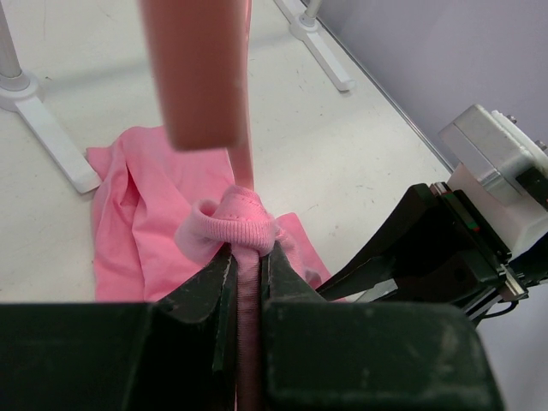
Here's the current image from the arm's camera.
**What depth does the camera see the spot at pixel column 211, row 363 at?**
Roughly 2.3 in

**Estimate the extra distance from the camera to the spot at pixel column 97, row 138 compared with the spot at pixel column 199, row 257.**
Roughly 13.7 in

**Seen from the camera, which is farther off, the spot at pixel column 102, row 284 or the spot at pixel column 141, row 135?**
The spot at pixel column 141, row 135

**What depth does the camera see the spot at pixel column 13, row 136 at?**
Roughly 17.3 in

